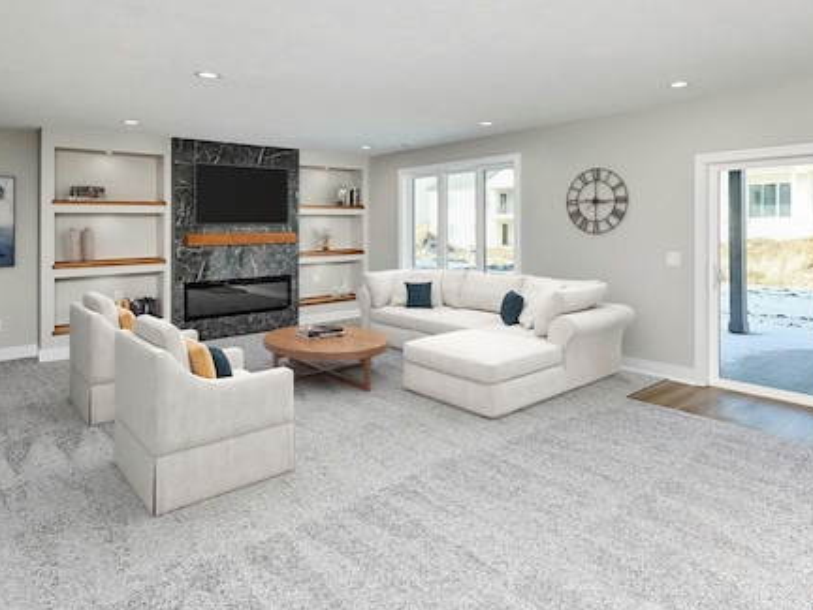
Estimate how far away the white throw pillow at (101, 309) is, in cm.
446.5
